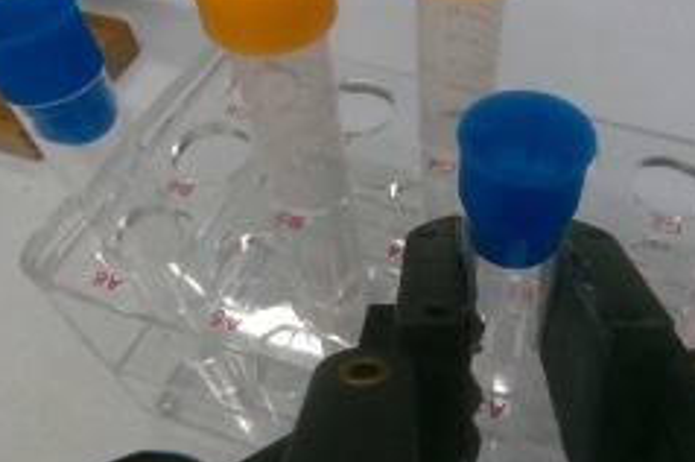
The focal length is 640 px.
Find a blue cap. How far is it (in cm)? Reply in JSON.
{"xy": [524, 133], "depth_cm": 6.4}
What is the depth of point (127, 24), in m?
0.26
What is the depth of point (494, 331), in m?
0.08
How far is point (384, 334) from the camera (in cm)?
8.5
